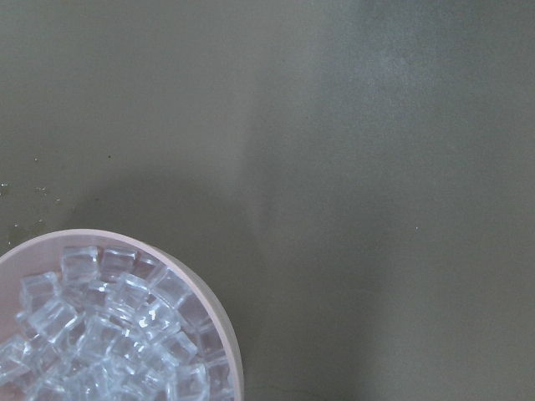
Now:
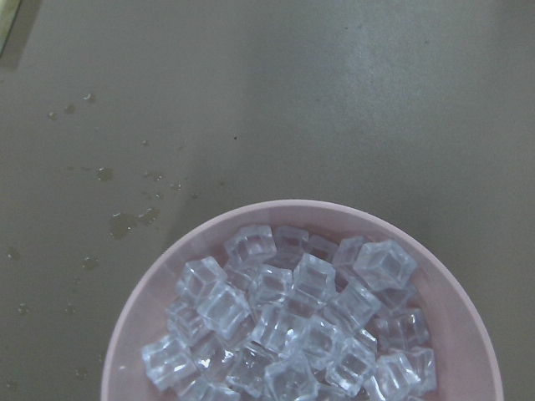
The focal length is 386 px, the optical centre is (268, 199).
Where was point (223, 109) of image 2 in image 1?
[99, 130]
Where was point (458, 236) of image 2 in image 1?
[299, 251]
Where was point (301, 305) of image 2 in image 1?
[117, 317]
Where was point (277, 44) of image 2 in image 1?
[147, 66]
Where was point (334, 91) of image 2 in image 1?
[196, 111]
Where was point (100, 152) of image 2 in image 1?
[0, 170]
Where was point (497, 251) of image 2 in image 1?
[335, 266]
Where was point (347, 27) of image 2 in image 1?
[210, 47]
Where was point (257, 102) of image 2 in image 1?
[128, 122]
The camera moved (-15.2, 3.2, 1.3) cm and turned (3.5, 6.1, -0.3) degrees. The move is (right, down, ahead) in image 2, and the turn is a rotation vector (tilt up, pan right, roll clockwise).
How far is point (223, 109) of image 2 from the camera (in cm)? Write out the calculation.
In image 1: (99, 130)
Lens distortion: small
Without the rotation = (99, 130) rotated by (-3.5, -6.1, 0.3) degrees = (50, 150)
Shift in x = 50 − 223 = -173 px
Pixels from centre = 50 − 268 = -218 px
Depth = (focal length × move right − pixels from centre × move ahead) ÷ shift = (386 × (-15.2) − (-218) × 1.3) ÷ (-173) = (-5867.2 − (-283.4)) ÷ (-173) = -5583.8 ÷ (-173) = 32.3 cm
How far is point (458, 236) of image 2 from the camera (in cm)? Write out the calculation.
In image 1: (299, 251)
Lens distortion: small
Without the rotation = (299, 251) rotated by (-3.5, -6.1, 0.3) degrees = (258, 275)
Shift in x = 258 − 458 = -200 px
Pixels from centre = 258 − 268 = -10 px
Depth = (focal length × move right − pixels from centre × move ahead) ÷ shift = (386 × (-15.2) − (-10) × 1.3) ÷ (-200) = (-5867.2 − (-13)) ÷ (-200) = -5854.2 ÷ (-200) = 29.3 cm
